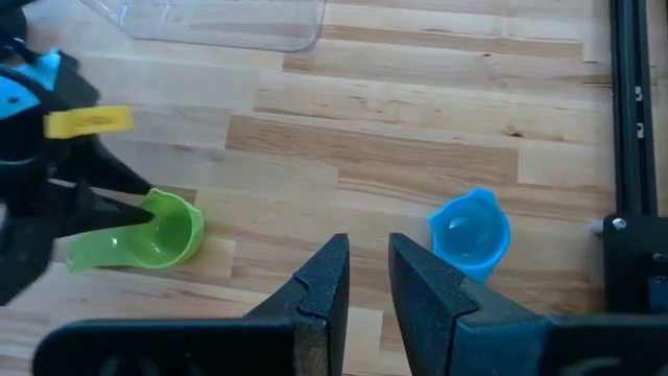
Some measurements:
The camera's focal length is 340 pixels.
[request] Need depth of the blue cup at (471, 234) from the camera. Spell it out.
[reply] twenty-nine centimetres
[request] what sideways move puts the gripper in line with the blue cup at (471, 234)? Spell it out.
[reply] ten centimetres right
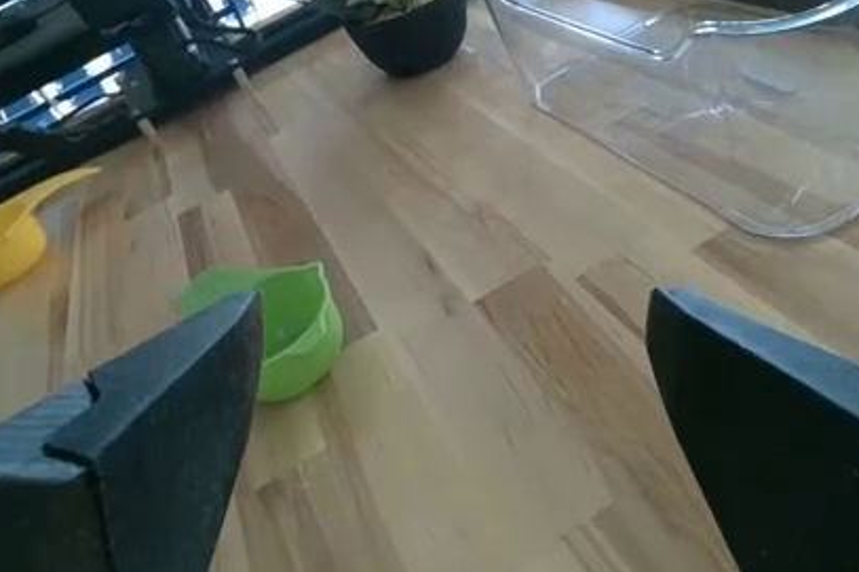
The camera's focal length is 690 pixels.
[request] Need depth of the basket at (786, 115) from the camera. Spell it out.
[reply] thirty-five centimetres
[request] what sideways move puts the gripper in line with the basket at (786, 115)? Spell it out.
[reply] nineteen centimetres right
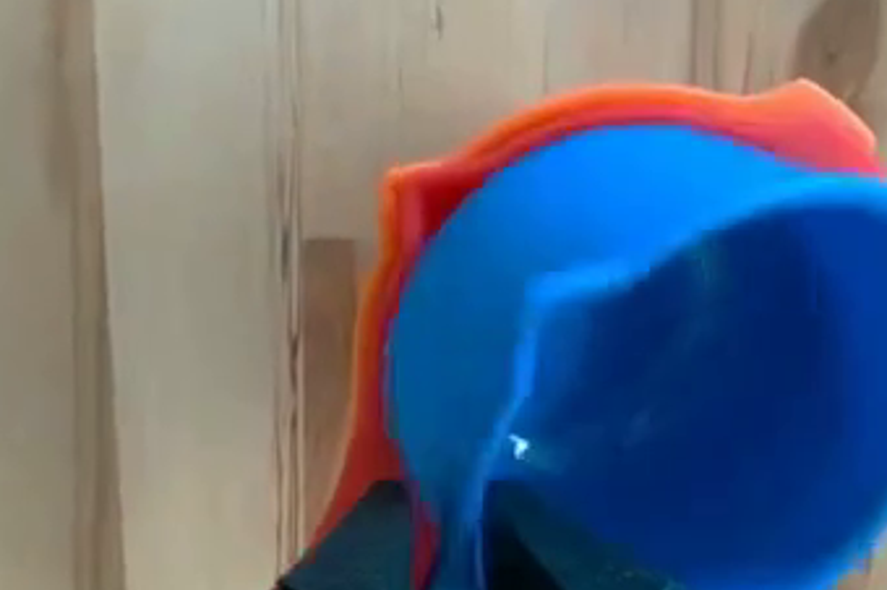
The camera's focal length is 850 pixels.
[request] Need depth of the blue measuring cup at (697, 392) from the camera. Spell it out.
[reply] fourteen centimetres
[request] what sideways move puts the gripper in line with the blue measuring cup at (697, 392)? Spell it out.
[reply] four centimetres right
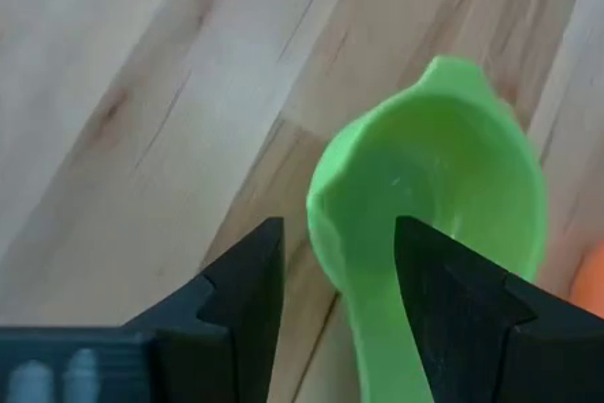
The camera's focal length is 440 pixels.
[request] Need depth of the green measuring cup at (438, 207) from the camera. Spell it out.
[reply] fourteen centimetres
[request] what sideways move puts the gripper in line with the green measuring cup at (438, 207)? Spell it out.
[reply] three centimetres right
